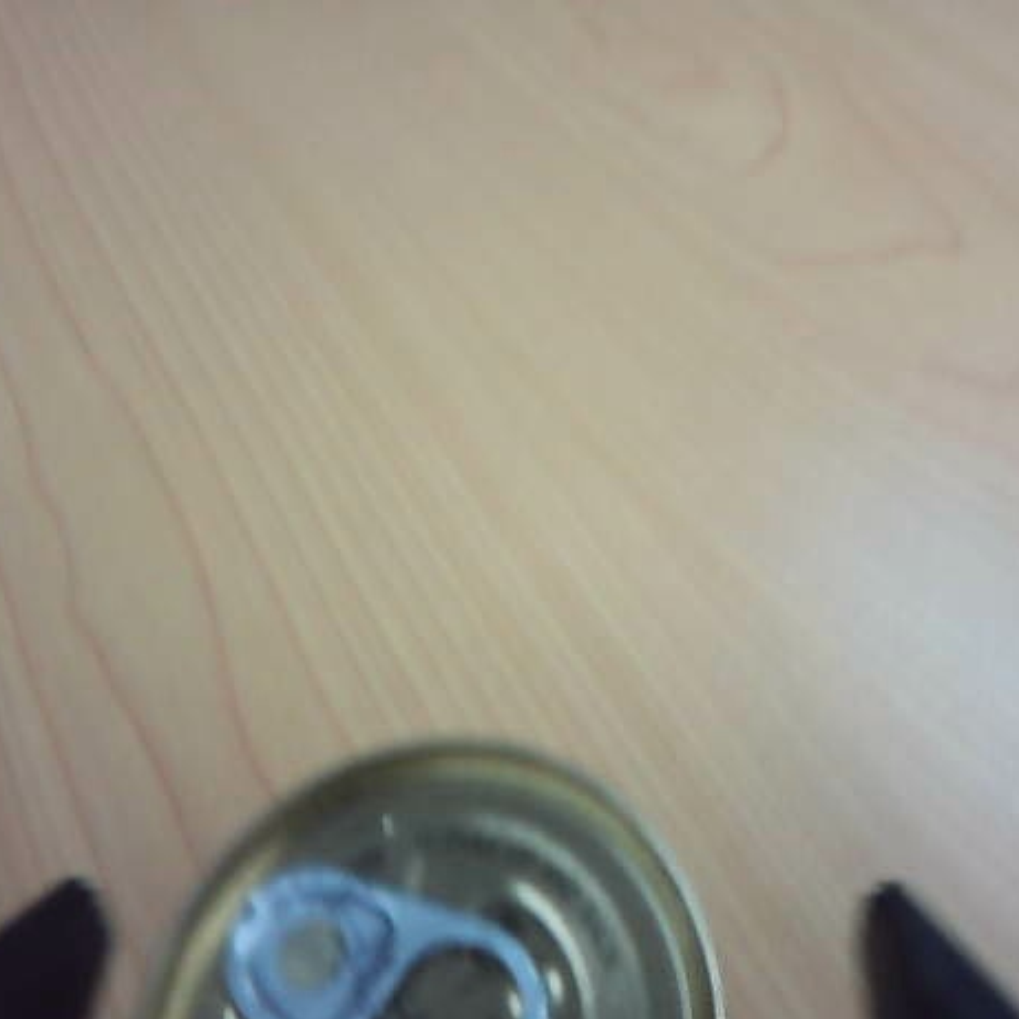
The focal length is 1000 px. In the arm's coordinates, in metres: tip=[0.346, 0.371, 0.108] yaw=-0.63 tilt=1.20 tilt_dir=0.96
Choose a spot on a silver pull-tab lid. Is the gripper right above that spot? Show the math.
Silver pull-tab lid: at (449, 931)
Spot straight below the gripper: (527, 1016)
Error right in the picture ≈ -0.011 m
Error up in the picture ≈ 0.010 m
Picture right, in the arm's axes = (cos(yaw), sin(yaw)) = (cos(-0.63), sin(-0.63)) = (0.808, -0.589)
Picture up, in the arm's axes = (-sin(yaw), cos(yaw)) = (0.589, 0.808)
Move = error right · picture right + error up · picture up = -0.011 · (0.808, -0.589) + 0.010 · (0.589, 0.808) = (-0.003, 0.015) m
Goal = tip + move = (0.346, 0.371) + (-0.003, 0.015) = (0.343, 0.386) m
Length of the move = √((-0.003)² + 0.015²) = 0.015 m
Lined up (within 0.02 m)? 0.015 < 0.02, so yes
